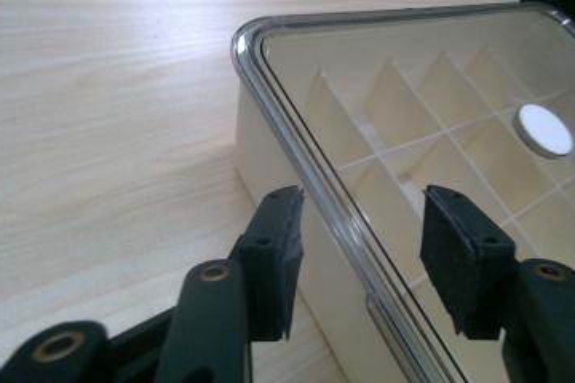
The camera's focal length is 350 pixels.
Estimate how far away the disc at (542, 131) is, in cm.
18.8
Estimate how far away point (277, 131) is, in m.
0.134
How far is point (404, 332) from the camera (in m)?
0.094
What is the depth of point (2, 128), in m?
0.173
